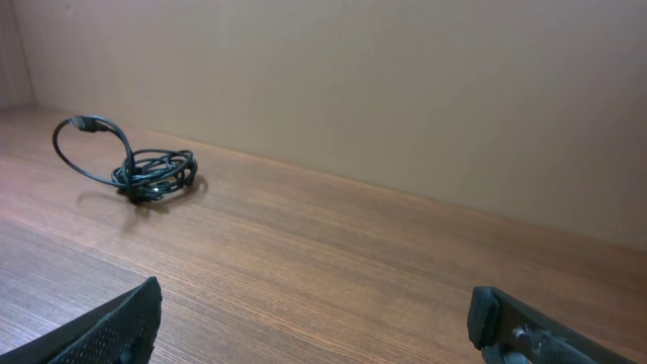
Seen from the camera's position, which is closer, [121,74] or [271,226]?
[271,226]

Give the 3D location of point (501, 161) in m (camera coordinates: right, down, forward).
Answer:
(0.309, -0.034, 0.555)

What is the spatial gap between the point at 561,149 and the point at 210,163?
614 millimetres

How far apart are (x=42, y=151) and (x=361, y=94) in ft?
1.96

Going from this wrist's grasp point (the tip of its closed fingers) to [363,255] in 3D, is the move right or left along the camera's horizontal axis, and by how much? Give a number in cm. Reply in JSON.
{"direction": "right", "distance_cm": 5.7}

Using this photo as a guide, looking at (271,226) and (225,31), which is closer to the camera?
(271,226)

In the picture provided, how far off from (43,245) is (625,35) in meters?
0.79

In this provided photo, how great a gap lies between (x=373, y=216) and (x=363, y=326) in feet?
0.73

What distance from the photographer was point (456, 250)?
46.5cm

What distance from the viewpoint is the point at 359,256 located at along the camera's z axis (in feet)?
1.41

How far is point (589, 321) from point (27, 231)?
0.67 metres

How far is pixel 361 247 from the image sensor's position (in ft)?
1.47

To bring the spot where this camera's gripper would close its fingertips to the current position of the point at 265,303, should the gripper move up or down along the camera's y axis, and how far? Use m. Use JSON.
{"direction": "down", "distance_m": 0.092}

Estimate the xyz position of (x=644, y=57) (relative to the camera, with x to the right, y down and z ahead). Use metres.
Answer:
(0.444, -0.170, 0.446)

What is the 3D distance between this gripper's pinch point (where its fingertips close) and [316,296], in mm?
275

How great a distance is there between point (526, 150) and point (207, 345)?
21.33 inches

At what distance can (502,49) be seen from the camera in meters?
0.50

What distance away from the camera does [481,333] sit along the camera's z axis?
0.301ft

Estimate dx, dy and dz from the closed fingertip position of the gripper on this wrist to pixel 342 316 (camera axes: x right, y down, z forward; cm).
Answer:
(2.3, 10.4, 23.9)

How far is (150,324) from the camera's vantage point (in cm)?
8.9

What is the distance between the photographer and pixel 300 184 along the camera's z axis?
1.986 ft

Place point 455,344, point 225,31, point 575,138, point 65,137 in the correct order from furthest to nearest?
point 65,137 → point 225,31 → point 575,138 → point 455,344

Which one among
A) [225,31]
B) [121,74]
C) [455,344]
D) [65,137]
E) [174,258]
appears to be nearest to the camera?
[455,344]

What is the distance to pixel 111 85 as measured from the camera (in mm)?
779

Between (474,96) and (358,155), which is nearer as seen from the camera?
(474,96)

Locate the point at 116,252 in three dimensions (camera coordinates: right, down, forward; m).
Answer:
(-0.237, 0.083, 0.379)

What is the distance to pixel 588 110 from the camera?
19.24 inches
